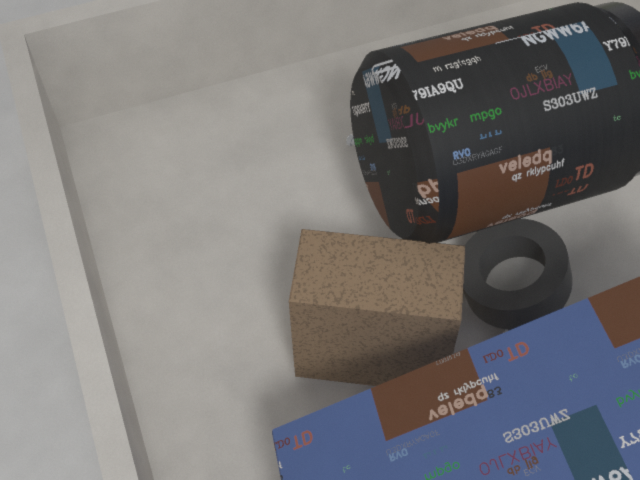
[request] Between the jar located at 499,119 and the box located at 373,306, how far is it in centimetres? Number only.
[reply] 9.1
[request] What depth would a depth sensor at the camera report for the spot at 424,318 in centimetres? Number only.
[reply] 36.3
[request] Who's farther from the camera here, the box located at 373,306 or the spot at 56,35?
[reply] spot at 56,35
